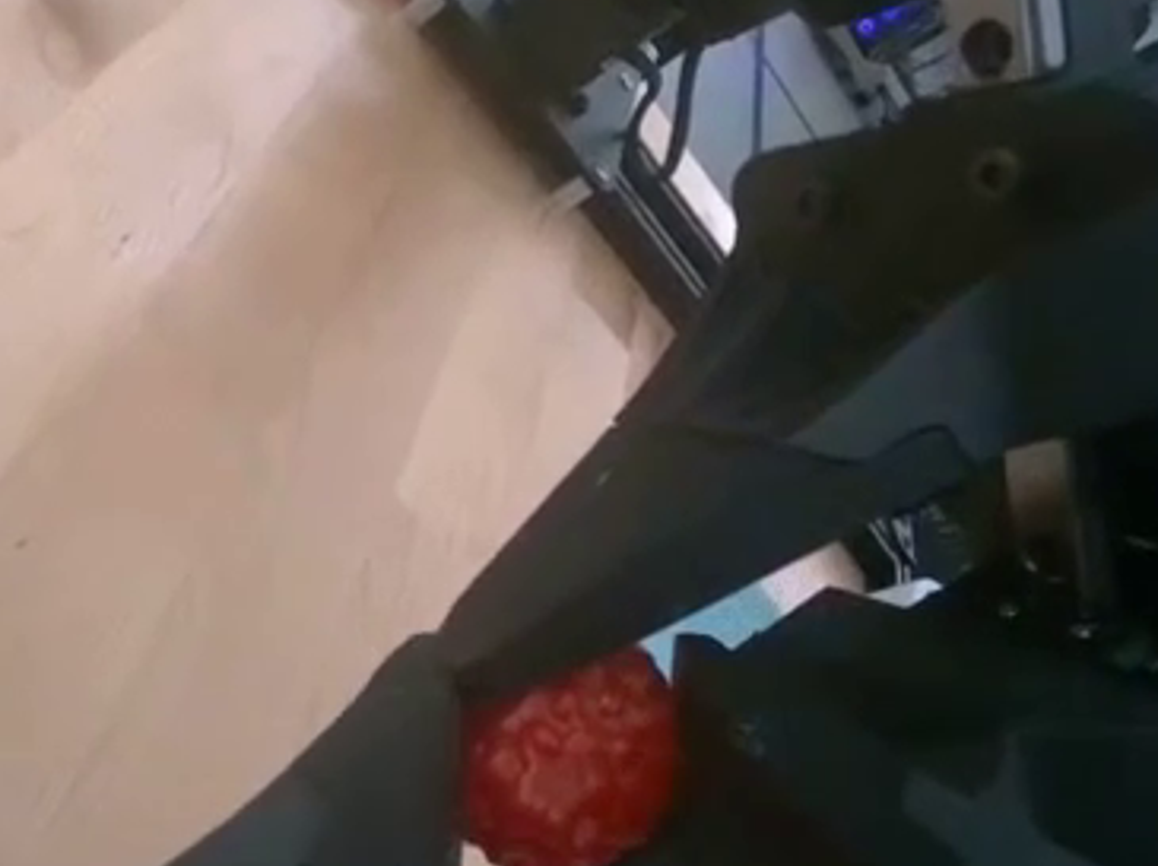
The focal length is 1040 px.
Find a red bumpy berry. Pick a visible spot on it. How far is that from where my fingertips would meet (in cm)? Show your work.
Where the fingertips would meet: at (539, 690), depth ~ 10.9 cm
Red bumpy berry: at (566, 747), depth ~ 9.7 cm
Ahead = object depth - fingertip depth = 9.7 - 10.9 = -1.2 cm
Right of the fingertips ~ 0.1 cm
Down from the fingertips ~ 0.3 cm
Straight-line distance = sqrt(ahead**2 + right**2 + down**2) = sqrt((-1.2)**2 + 0.1**2 + 0.3**2) = 1.2 cm
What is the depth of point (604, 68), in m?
0.452
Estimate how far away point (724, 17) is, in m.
0.435
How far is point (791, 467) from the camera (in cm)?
10.6
